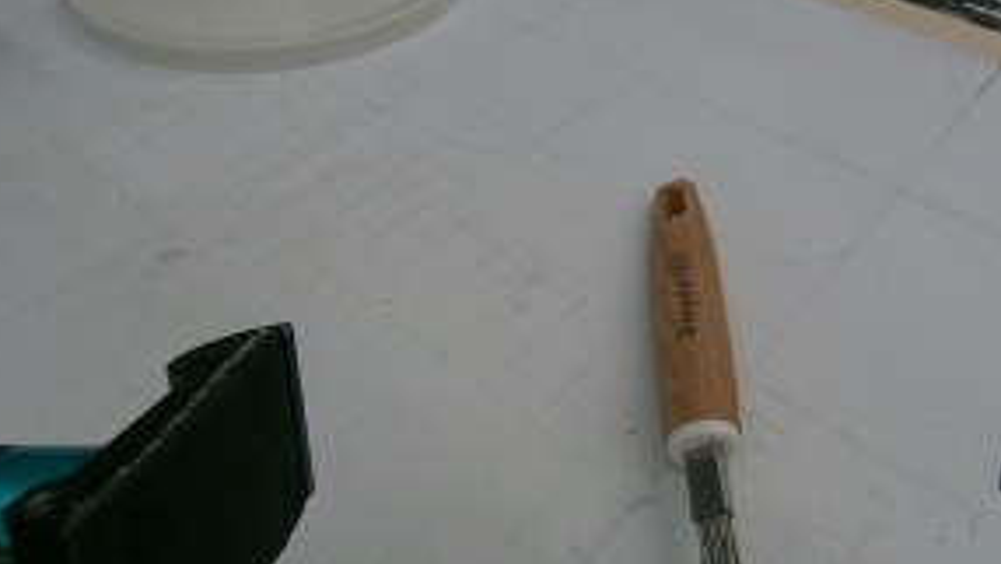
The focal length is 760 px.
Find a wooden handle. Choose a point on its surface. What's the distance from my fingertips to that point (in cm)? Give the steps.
Where the fingertips would meet: at (633, 366), depth ≈ 11.2 cm
Wooden handle: at (694, 352), depth ≈ 21.9 cm
Forward = object depth − fingertip depth = 21.9 − 11.2 = 10.7 cm
Right of the fingertips ≈ 2.6 cm
Down from the fingertips ≈ 0.2 cm
Total distance = √(forward² + right² + down²) = √(10.7² + 2.6² + 0.2²) = 11.0 cm
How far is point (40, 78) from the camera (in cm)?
34.2
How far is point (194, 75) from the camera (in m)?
0.35
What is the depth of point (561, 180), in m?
0.30
